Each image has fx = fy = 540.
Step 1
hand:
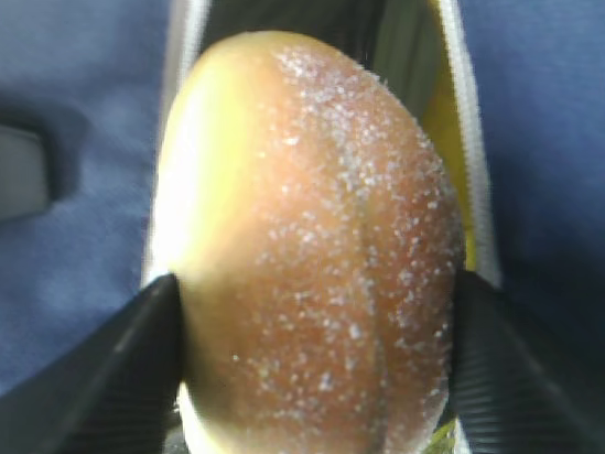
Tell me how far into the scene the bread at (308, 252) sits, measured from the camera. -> 9.6 centimetres.
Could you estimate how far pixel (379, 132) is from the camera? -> 10.6 centimetres.
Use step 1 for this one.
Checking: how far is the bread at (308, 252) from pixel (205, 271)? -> 2.0 centimetres.
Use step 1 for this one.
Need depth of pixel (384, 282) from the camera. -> 10.1 centimetres.
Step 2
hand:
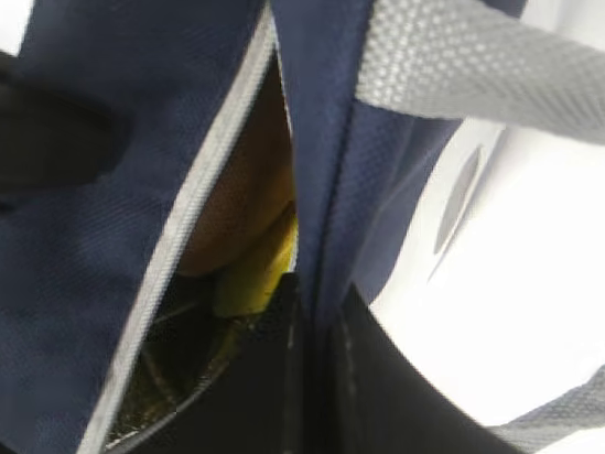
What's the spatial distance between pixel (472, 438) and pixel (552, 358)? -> 27.9 centimetres.
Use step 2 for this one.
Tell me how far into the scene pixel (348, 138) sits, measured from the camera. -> 8.9 centimetres.
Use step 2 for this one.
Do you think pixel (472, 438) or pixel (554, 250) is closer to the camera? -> Pixel (472, 438).
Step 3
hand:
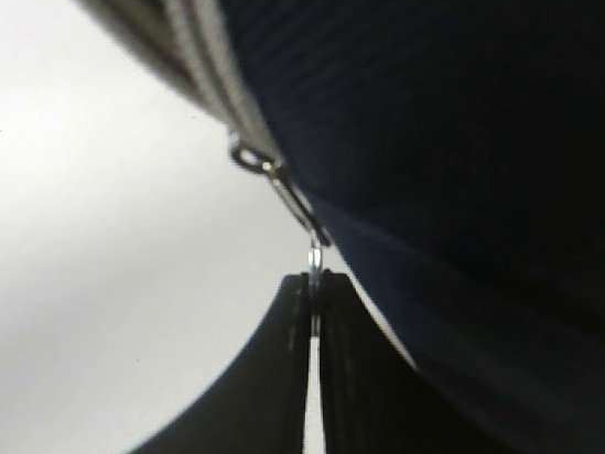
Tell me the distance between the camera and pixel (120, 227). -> 20.8 centimetres.
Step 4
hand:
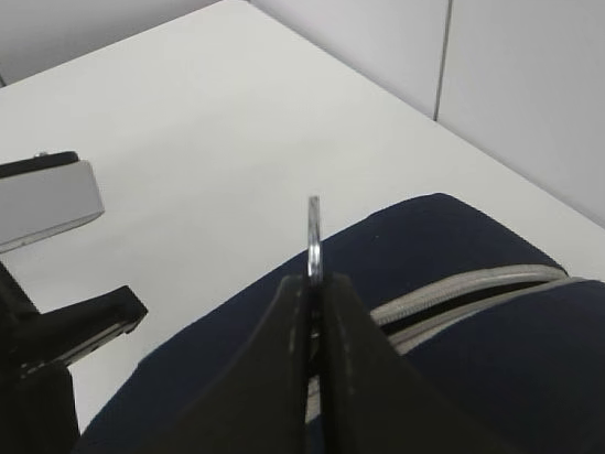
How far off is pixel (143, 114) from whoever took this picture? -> 64.5 centimetres.
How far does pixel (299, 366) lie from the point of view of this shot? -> 8.4 centimetres.
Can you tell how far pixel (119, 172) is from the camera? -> 58.2 centimetres.
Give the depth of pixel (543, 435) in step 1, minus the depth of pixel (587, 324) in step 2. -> -22.6 centimetres.
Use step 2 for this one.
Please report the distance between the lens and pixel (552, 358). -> 31.0 centimetres.
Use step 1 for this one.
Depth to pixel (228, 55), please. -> 10.7 centimetres.
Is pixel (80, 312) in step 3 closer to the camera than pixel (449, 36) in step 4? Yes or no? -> Yes.
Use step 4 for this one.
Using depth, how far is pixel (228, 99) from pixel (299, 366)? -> 59.9 centimetres.
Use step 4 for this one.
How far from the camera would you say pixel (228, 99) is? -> 65.0 centimetres.
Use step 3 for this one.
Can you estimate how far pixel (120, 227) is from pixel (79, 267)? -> 2.0 centimetres.
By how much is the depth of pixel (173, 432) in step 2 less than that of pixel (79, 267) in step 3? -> 13.9 centimetres.
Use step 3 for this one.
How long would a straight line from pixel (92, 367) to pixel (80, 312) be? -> 2.1 centimetres.
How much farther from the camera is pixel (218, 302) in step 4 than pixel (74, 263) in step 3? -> 25.3 centimetres.
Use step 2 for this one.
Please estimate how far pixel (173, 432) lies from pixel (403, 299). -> 28.0 centimetres.
